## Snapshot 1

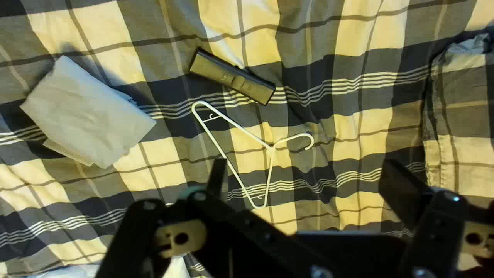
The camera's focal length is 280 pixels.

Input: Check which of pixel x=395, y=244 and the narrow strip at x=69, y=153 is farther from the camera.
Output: the narrow strip at x=69, y=153
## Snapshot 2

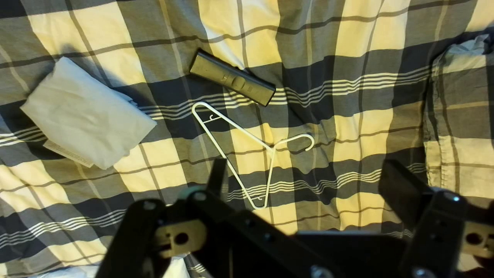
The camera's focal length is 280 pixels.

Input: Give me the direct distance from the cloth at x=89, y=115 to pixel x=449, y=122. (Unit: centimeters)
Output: 81 cm
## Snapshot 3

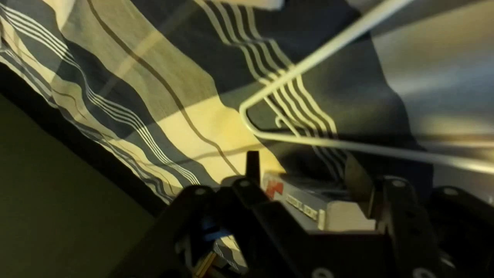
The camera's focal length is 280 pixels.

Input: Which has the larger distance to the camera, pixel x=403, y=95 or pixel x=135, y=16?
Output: pixel x=135, y=16
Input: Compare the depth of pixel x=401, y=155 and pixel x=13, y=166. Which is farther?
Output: pixel x=13, y=166
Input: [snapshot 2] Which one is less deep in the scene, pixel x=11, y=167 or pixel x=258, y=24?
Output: pixel x=258, y=24
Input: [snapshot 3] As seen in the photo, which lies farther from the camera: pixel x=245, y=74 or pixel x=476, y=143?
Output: pixel x=245, y=74
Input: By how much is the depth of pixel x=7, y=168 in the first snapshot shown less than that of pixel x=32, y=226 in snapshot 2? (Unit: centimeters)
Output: 12 cm
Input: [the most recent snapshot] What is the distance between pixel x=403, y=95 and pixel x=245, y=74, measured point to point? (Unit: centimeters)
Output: 13 cm
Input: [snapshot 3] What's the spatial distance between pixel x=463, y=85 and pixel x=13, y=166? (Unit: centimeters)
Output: 232 cm
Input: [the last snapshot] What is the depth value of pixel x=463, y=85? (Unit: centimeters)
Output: 16 cm
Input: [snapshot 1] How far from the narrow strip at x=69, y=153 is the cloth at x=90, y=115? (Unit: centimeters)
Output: 14 cm
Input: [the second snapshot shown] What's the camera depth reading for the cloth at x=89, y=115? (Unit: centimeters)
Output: 56 cm
